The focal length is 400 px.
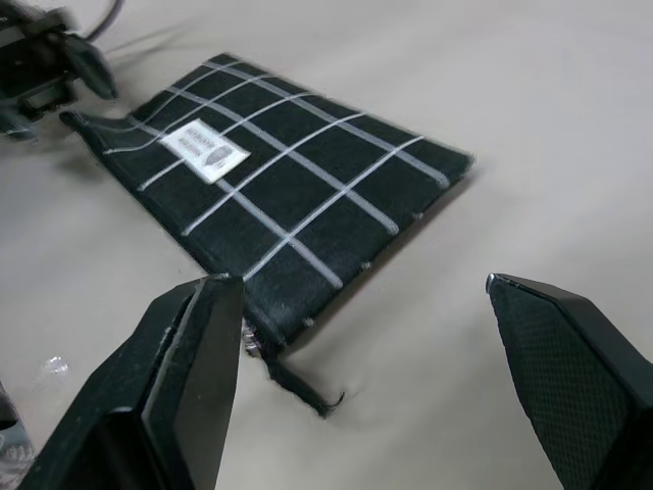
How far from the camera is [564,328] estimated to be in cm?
7.1

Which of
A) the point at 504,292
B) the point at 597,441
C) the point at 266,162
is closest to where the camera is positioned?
the point at 597,441

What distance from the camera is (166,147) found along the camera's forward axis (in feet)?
0.724

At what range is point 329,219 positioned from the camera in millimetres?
170

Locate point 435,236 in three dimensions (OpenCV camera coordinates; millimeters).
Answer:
(47, -4, 166)

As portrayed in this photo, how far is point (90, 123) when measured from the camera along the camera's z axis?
0.785 ft

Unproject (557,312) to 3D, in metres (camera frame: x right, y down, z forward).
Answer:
(0.044, 0.013, 0.074)

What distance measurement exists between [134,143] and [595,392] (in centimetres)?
24.0

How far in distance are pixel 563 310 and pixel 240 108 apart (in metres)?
0.202

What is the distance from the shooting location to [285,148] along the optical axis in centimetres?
20.1

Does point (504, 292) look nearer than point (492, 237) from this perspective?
Yes

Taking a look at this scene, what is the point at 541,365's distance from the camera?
7.9cm

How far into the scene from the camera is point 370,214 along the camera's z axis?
16.9cm

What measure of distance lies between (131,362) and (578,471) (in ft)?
0.249

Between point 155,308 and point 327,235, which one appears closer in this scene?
point 155,308

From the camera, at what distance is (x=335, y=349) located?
5.81 inches

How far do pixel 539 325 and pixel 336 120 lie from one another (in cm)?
15.7

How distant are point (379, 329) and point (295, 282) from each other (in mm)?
36

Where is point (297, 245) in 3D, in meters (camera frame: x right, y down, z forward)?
(-0.010, 0.000, 0.165)

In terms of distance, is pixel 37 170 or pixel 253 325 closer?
pixel 253 325

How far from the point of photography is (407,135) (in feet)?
0.633

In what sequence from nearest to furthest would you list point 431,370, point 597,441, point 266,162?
point 597,441
point 431,370
point 266,162
